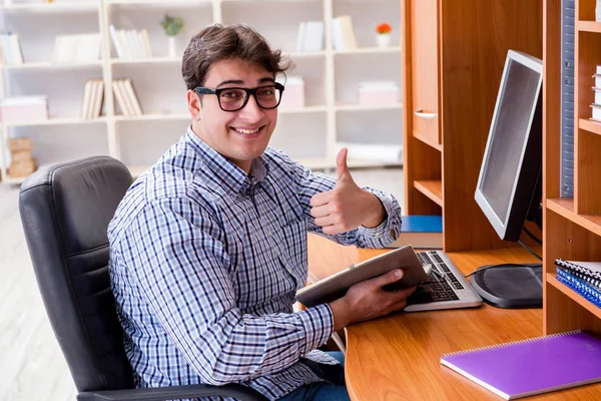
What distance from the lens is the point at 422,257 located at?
2.14m

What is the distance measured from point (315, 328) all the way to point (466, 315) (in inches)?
13.4

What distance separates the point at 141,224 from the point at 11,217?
4.61 meters

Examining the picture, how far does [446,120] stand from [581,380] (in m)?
1.00

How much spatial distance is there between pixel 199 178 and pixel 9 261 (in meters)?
3.48

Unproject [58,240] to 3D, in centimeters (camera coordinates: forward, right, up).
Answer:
(161, -46, -7)

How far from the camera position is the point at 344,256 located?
2.29 metres

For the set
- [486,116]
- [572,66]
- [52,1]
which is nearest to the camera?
[572,66]

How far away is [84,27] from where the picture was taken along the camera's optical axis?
270 inches

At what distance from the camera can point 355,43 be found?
6.75 meters

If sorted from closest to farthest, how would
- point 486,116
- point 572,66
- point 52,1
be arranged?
1. point 572,66
2. point 486,116
3. point 52,1

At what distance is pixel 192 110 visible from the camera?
177 centimetres

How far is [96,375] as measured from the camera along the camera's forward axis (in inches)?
63.7

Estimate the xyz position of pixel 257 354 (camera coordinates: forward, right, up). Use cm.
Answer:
(152, -8, -27)

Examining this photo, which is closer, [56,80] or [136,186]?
[136,186]

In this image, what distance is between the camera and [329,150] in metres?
6.88

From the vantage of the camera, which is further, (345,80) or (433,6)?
(345,80)

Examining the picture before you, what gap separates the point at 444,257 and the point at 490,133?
33 cm

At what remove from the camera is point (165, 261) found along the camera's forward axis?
4.90ft

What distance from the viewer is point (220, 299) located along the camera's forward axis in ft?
4.92

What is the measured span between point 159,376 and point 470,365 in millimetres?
593

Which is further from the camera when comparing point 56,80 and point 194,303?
point 56,80

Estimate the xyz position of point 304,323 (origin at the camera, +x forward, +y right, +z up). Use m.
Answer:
(1.59, 0.01, -0.23)
